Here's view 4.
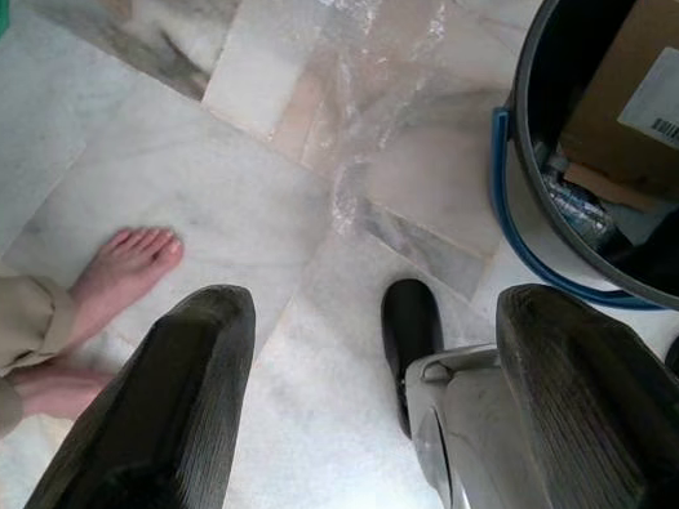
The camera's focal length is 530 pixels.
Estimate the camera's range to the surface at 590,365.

6.8cm.

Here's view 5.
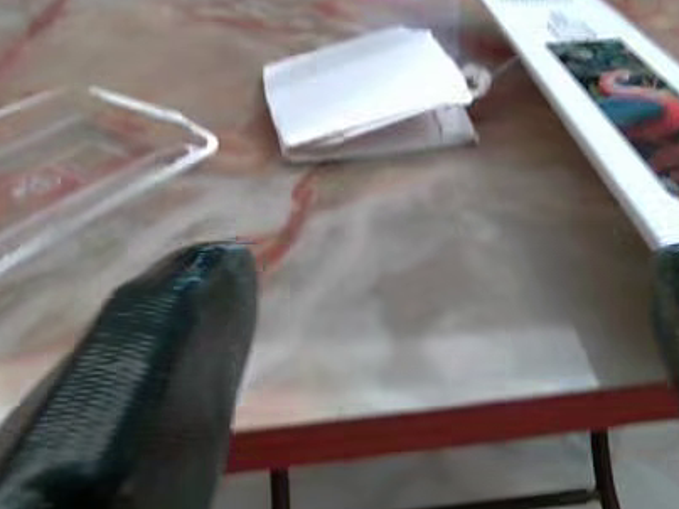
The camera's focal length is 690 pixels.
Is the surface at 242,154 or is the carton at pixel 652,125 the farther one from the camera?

The surface at 242,154.

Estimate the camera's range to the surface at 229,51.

41.4cm.

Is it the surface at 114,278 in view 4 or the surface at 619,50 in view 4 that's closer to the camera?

The surface at 619,50 in view 4.

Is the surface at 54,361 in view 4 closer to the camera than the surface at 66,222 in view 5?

No.

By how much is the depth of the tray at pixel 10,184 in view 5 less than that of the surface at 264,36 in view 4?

37.7cm.

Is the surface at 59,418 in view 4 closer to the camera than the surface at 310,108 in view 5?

No.

